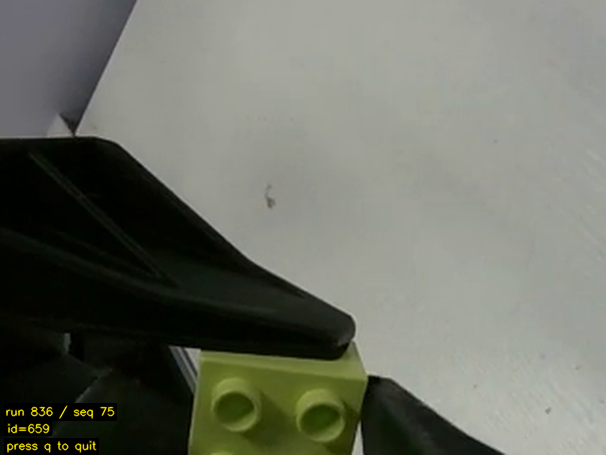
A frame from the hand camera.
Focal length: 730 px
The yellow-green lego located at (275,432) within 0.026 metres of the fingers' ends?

Yes.

